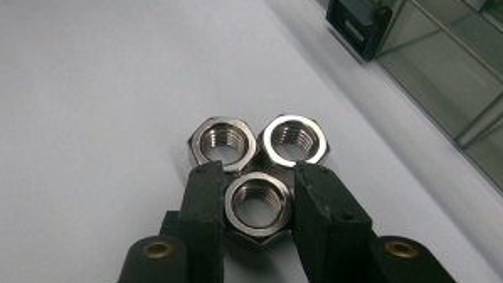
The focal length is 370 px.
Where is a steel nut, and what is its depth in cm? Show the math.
Pixel: (259, 187)
Opposite edges: (236, 179), (278, 233)
Span in pixels = √((278 - 236)² + (233 - 179)²) = 68 px
Physical span ≈ 1.7 cm
Depth = focal length × physical span / span in pixels = 370 × 1.7 / 68 = 9.2 cm
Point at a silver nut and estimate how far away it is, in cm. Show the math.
Pixel: (222, 132)
Opposite edges: (192, 135), (254, 151)
Span in pixels = √((254 - 192)² + (151 - 135)²) = 64 px
Physical span ≈ 1.7 cm
Depth = focal length × physical span / span in pixels = 370 × 1.7 / 64 = 9.8 cm
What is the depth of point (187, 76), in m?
0.145
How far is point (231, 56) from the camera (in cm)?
15.1
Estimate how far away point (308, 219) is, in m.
0.081
